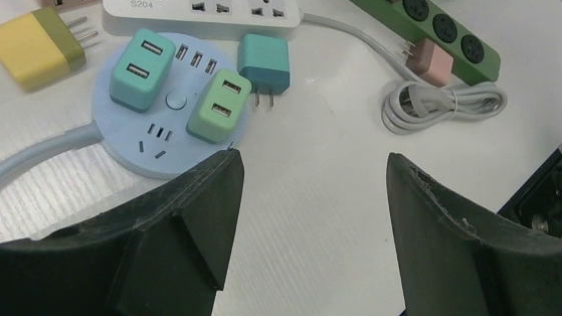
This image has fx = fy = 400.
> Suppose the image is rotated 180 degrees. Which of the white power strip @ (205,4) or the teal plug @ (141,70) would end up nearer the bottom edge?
the white power strip
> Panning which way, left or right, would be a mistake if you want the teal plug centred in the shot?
right
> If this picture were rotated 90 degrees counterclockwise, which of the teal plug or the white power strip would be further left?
the white power strip
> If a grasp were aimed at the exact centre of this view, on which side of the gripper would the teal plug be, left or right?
left
